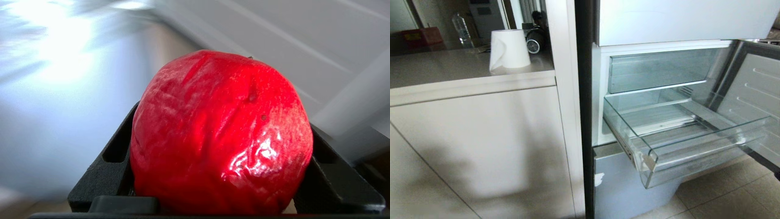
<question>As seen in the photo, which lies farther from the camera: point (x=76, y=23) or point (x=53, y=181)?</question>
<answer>point (x=53, y=181)</answer>
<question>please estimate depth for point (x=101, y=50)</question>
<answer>approximately 421 mm</answer>
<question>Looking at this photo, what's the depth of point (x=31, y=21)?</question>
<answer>approximately 359 mm</answer>
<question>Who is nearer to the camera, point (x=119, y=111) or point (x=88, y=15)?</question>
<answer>point (x=88, y=15)</answer>
